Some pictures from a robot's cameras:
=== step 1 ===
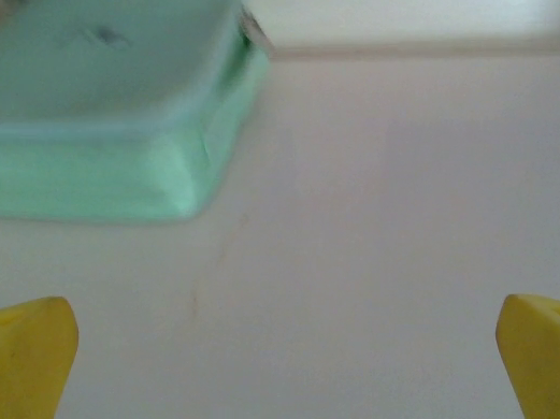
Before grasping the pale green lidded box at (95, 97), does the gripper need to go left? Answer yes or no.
Yes.
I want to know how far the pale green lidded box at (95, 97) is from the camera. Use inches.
10.7 inches.
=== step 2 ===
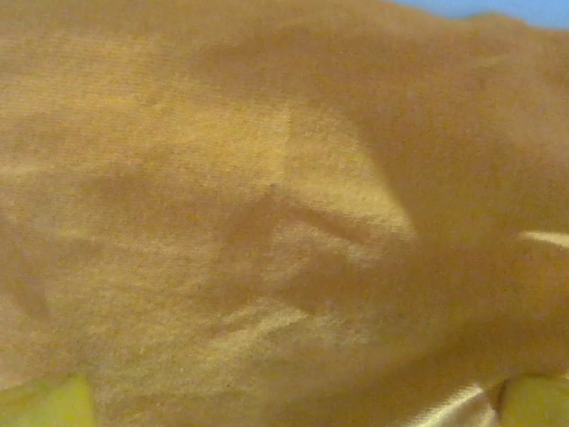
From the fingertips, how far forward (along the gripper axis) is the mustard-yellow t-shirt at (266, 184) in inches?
0.4 inches.
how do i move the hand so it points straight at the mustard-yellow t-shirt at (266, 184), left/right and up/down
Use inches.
Left by 0.2 inches, then up by 1.7 inches.
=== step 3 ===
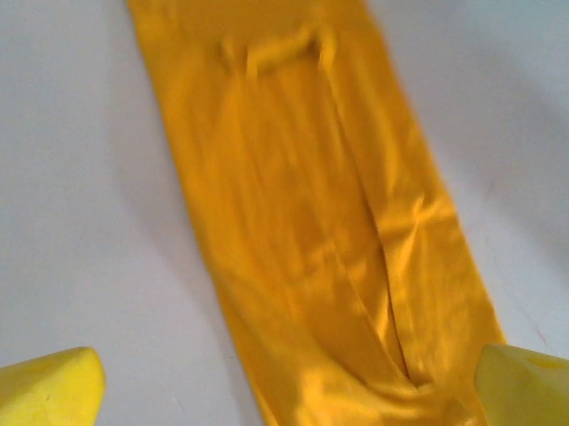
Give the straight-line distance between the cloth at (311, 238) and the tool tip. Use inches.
9.1 inches.
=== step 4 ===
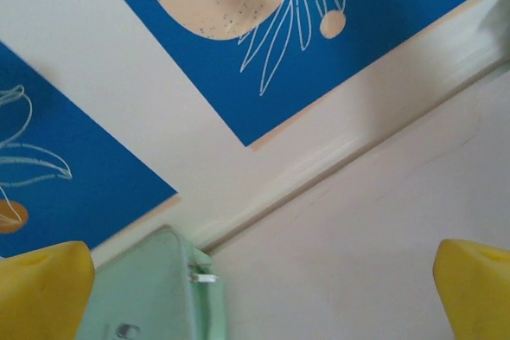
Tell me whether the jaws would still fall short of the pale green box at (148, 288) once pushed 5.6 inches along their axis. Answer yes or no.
Yes.
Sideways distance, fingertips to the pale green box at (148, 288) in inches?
Left by 6.1 inches.
